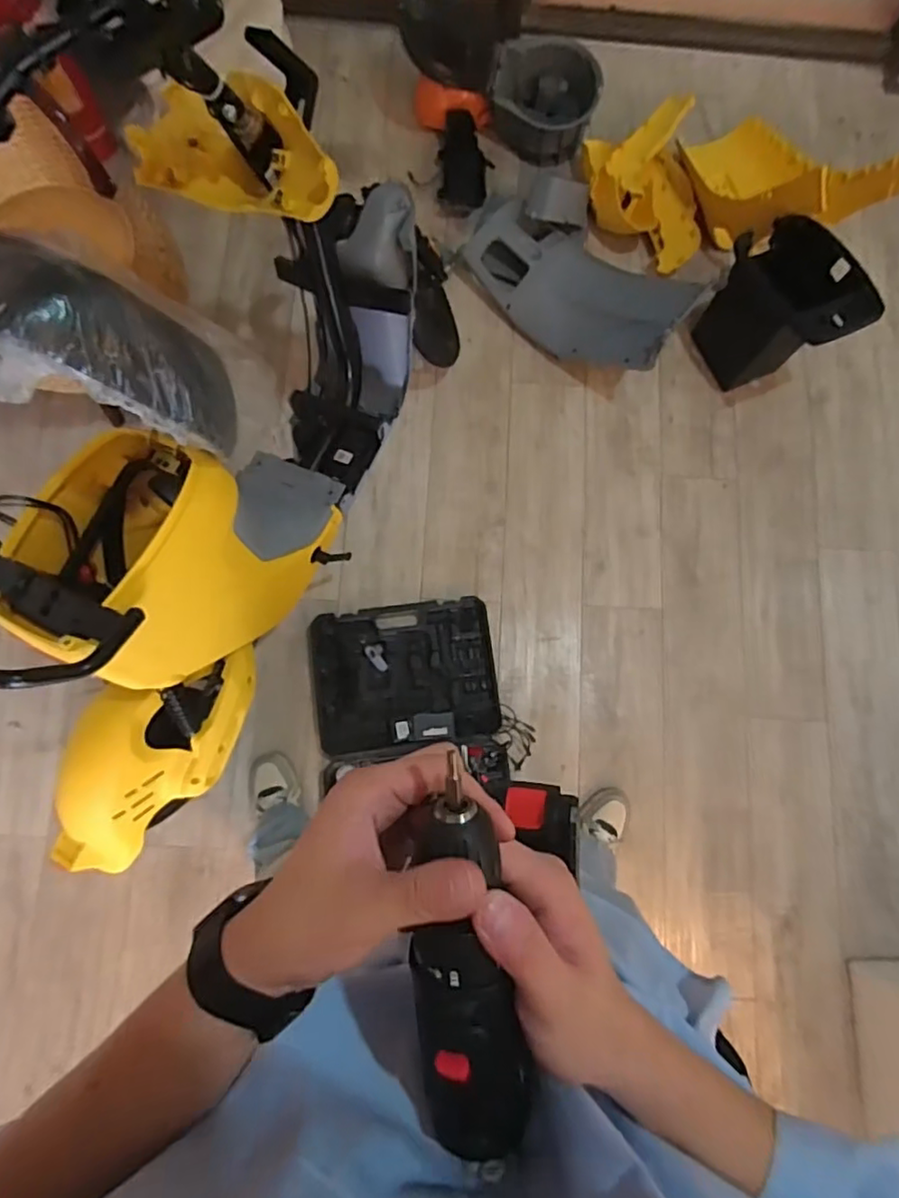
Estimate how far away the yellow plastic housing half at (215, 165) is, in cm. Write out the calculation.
Endpoints: (124, 140), (334, 164)
Actual span ≈ 29.6 cm
Apparent span = √((334 - 124)² + (164 - 140)²) = 211 px
Focal length ≈ 600 px
Depth = focal length × actual span / apparent span = 600 × 29.6 / 211 = 84.2 cm
